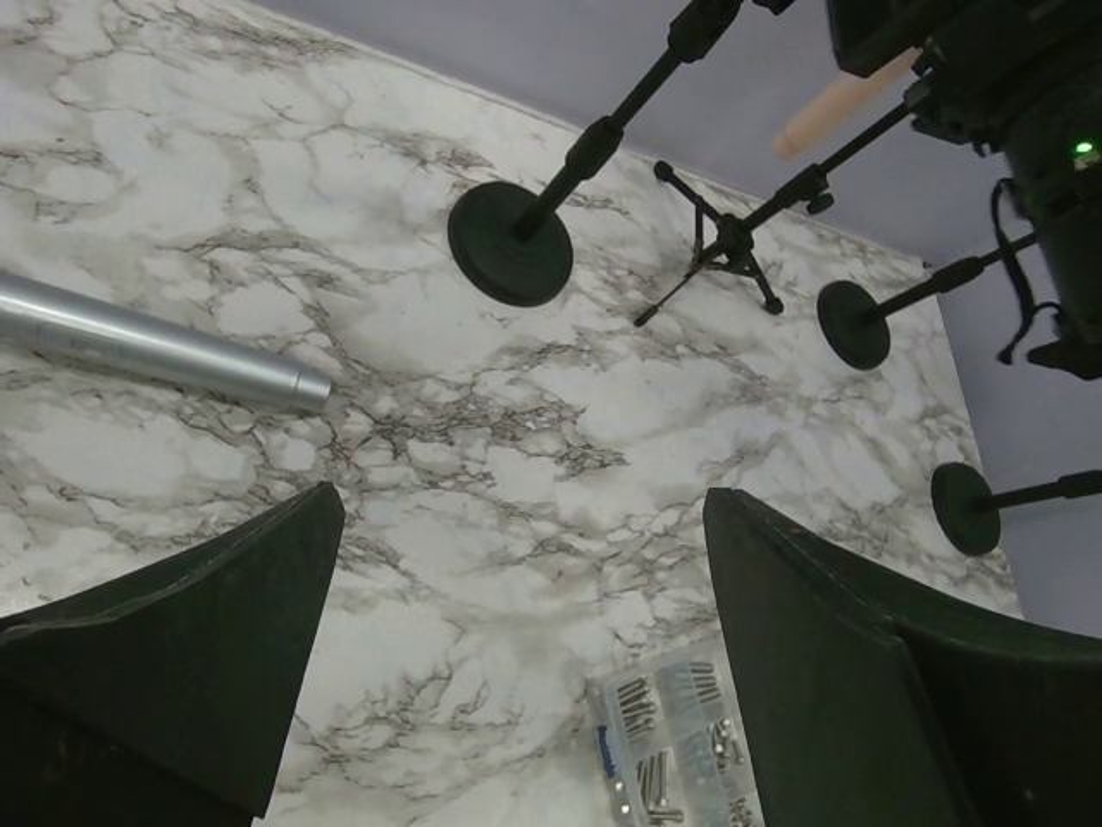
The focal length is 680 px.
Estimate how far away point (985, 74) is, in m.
0.25
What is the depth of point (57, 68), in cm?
42.0
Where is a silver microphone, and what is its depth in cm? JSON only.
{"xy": [52, 319], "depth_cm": 34.4}
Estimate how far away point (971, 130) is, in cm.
27.6
